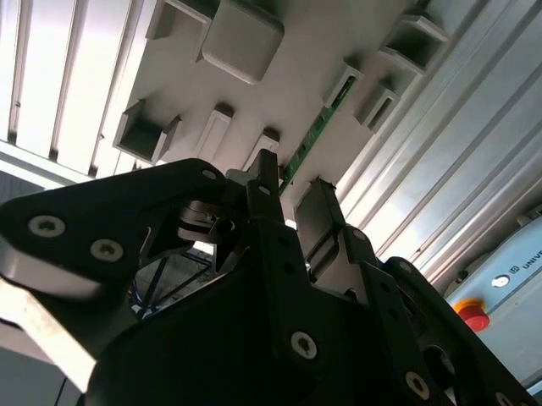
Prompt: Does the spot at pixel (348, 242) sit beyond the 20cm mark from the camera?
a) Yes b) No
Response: b

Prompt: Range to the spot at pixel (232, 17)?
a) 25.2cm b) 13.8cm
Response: b

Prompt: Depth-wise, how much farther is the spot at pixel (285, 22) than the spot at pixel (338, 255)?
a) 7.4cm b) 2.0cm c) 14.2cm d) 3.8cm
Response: c

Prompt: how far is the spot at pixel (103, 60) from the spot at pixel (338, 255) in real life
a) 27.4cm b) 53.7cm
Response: a

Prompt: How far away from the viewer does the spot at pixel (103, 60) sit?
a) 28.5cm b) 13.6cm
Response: a

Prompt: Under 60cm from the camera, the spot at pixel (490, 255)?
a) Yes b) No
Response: a

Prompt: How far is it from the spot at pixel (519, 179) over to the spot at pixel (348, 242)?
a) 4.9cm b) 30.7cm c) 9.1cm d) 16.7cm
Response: b

